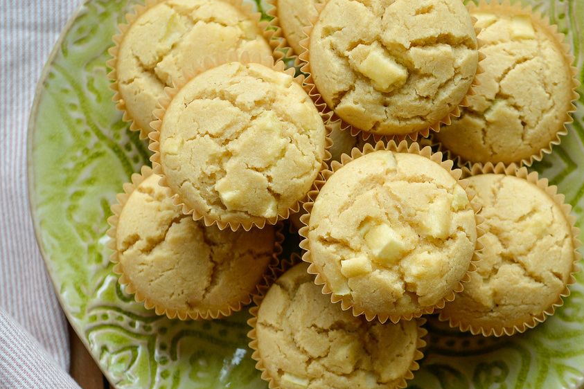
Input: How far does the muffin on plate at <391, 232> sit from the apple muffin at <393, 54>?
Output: ~6.6 centimetres
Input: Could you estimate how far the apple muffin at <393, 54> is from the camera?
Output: ~48.1 centimetres
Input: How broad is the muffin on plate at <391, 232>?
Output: ~6.3 centimetres
